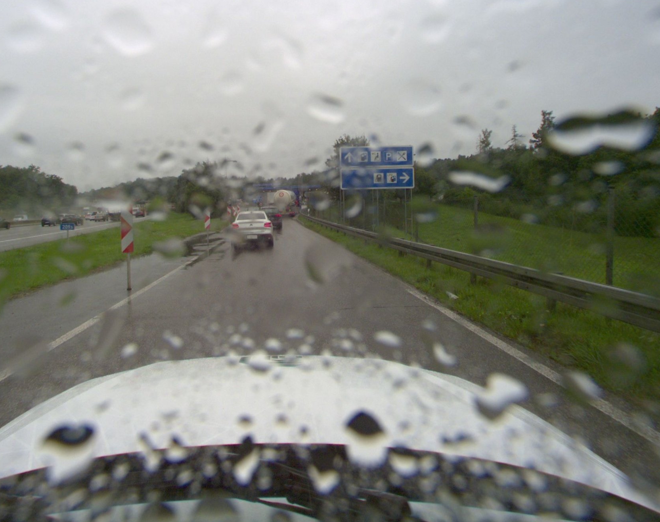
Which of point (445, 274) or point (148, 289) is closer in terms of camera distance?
point (148, 289)

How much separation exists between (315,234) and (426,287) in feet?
47.0

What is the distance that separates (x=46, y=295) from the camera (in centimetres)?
673

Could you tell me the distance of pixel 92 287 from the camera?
276 inches

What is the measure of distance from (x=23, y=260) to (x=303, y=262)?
8949 millimetres

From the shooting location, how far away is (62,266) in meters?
10.6

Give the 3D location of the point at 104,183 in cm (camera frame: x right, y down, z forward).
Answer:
(-457, -151, 705)

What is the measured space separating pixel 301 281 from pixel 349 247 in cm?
712

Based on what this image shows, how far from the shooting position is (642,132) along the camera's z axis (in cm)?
7399

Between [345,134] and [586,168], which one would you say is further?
[586,168]

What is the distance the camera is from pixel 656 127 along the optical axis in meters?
83.0

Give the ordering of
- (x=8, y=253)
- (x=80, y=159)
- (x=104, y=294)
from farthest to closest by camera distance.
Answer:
(x=8, y=253)
(x=104, y=294)
(x=80, y=159)

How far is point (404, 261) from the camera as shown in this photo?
10812 mm

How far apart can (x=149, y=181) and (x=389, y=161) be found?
18535 mm

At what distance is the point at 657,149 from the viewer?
2799 inches

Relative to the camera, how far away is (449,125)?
75.6 feet

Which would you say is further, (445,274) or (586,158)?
(586,158)

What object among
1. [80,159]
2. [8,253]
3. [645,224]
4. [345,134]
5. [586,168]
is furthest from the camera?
[586,168]

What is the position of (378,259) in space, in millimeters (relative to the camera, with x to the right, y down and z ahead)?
(1304, -96, 11581)

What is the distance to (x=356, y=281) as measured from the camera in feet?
27.2

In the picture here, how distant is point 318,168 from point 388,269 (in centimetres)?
1491

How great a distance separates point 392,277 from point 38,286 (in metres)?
7.61

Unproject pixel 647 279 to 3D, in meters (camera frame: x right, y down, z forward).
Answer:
(24.41, 1.07, 35.35)
